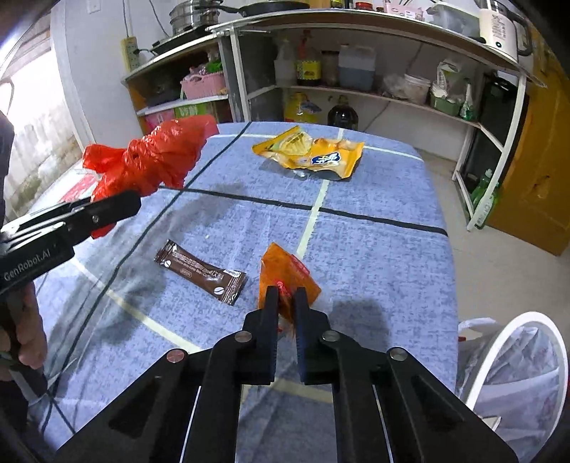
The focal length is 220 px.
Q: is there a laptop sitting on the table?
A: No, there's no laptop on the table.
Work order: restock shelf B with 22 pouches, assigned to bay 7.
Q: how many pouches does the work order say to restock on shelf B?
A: 22 pouches
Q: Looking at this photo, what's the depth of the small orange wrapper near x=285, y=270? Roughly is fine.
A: 131 millimetres
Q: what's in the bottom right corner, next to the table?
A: It's a white bin or basket with a light-coloured liner in it.
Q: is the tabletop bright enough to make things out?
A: Yes, the tabletop is well lit and things on it are easy to make out.
